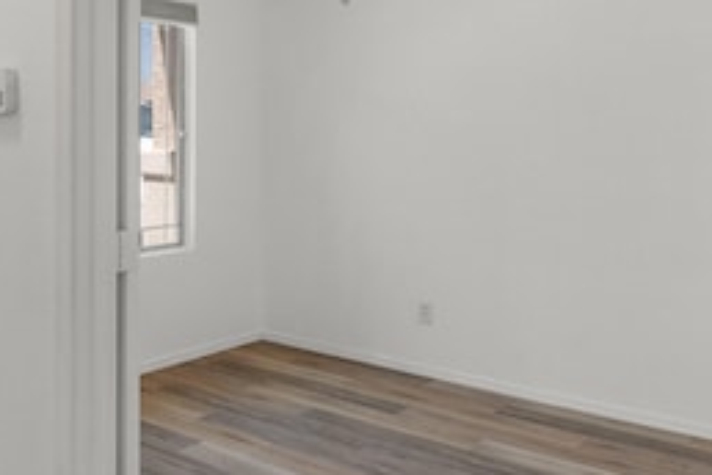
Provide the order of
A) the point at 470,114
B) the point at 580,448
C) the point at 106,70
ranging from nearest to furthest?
the point at 106,70, the point at 580,448, the point at 470,114

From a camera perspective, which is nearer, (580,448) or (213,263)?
(580,448)

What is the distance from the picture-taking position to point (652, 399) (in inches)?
181

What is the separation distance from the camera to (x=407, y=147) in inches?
206

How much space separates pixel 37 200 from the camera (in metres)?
1.83

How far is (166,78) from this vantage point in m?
5.23

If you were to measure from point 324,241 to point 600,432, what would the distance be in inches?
79.1

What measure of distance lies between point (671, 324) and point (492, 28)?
5.88 ft

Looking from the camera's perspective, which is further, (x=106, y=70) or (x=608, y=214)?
(x=608, y=214)

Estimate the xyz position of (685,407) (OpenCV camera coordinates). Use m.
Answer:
(1.54, 0.82, 4.52)

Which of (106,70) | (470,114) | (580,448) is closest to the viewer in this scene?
(106,70)

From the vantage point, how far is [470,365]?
5.10 meters

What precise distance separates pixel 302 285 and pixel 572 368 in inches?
70.6

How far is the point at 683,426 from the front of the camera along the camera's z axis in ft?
14.8

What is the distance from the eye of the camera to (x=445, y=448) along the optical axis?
160 inches

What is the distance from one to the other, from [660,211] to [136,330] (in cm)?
327

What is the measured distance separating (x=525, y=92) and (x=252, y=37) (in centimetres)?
190

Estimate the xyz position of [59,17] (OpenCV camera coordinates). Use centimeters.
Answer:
(-65, -49, 175)

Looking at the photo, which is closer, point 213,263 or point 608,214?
point 608,214

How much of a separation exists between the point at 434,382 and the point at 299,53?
89.2 inches

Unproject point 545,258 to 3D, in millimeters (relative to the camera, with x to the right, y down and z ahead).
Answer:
(970, 104, 4834)

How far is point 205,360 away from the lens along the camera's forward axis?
535 cm

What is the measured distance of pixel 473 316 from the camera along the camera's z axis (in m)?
5.07
